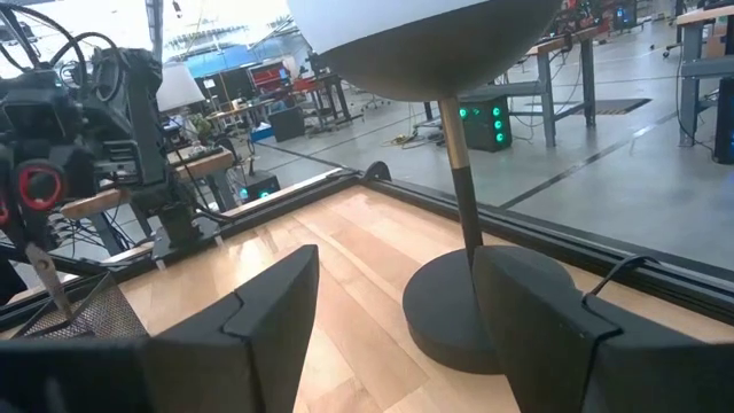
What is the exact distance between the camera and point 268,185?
2.79 m

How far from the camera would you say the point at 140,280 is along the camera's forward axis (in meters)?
0.66

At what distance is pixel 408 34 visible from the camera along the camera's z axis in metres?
0.21

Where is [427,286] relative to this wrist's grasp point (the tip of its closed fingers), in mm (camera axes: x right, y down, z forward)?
(53, 65, 278)

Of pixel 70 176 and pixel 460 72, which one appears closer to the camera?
pixel 460 72

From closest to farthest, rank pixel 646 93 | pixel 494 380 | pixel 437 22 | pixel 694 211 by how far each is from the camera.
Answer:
pixel 437 22
pixel 494 380
pixel 694 211
pixel 646 93

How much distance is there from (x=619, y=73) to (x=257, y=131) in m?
4.82

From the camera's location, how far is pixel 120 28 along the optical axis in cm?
385.2

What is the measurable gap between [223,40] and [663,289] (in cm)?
544.5

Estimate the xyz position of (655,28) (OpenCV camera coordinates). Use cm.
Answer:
(408.4, -250.3, 519.0)

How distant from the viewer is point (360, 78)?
257mm

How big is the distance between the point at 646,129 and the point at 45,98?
379.8 cm

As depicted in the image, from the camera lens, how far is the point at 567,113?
135.71 inches

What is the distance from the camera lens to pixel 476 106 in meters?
3.42

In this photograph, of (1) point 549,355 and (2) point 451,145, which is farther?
(2) point 451,145

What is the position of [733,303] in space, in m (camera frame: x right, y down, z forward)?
(0.277, 0.074, 0.278)

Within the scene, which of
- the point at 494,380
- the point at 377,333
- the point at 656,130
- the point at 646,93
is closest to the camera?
the point at 494,380

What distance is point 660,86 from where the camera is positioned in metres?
3.97

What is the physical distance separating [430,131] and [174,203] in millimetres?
4042

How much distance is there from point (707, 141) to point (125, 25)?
5268 millimetres

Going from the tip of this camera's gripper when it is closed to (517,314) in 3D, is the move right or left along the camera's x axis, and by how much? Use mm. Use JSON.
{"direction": "right", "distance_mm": 24}

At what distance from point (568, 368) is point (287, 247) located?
0.59 metres

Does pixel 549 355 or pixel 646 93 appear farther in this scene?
pixel 646 93

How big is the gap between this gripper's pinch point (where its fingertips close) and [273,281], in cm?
4.2

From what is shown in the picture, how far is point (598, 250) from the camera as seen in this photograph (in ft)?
1.25

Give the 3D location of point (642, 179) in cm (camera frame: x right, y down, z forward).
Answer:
(171.2, -16.1, 227.7)

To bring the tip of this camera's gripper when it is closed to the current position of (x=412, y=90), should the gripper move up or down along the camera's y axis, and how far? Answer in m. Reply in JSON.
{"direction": "up", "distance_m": 0.098}
